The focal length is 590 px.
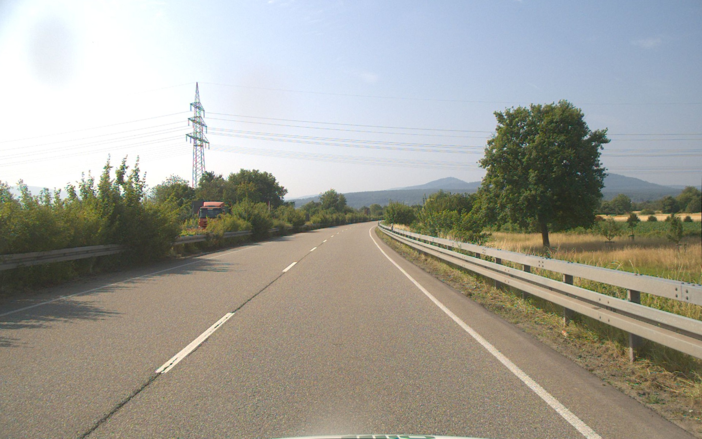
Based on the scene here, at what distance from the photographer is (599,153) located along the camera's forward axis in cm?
6737

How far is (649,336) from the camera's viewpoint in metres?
5.77

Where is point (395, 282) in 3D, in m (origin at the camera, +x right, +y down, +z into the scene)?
(1.00, 1.63, 15.14)

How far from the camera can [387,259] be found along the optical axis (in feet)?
80.7

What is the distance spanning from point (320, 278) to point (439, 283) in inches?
127

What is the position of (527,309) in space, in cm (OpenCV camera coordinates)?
(299, 156, 1038)

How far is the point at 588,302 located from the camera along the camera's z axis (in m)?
7.29

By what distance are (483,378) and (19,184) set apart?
502 inches

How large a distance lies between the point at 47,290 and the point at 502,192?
58.3 m

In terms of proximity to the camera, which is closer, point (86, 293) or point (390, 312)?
point (390, 312)

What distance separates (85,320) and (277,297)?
12.4 feet

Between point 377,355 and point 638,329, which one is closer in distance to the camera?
point 638,329

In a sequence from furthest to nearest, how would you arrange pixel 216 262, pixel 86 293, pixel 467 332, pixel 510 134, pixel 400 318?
pixel 510 134, pixel 216 262, pixel 86 293, pixel 400 318, pixel 467 332

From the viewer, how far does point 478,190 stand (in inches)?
2732

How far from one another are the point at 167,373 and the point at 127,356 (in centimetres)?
106

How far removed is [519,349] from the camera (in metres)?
7.16

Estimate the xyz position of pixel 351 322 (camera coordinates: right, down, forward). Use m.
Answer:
(-0.09, 1.57, 9.13)

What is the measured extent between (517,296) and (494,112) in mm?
59678

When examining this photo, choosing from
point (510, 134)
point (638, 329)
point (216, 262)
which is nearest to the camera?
point (638, 329)

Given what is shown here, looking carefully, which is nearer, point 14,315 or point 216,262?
point 14,315

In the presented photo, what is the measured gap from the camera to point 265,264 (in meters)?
21.3

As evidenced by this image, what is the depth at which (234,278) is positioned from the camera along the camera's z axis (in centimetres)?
1606

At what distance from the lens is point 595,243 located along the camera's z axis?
229ft
